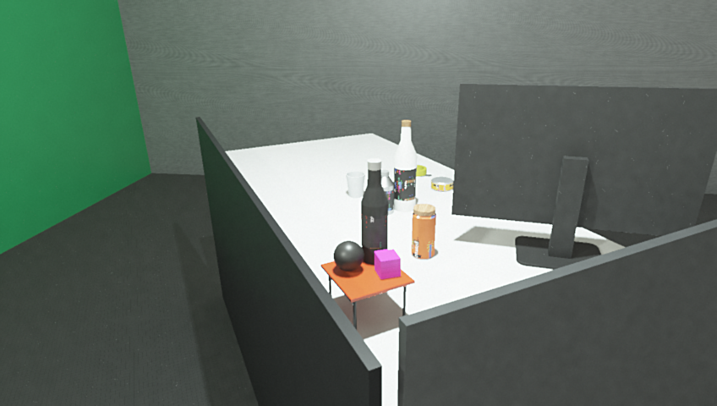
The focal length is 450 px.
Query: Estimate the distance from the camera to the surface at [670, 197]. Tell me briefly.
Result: The surface at [670, 197] sits about 108.4 cm away.
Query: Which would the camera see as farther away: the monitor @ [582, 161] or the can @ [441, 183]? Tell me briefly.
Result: That would be the can.
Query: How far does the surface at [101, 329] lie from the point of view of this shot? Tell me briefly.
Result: Maybe 229.1 cm.
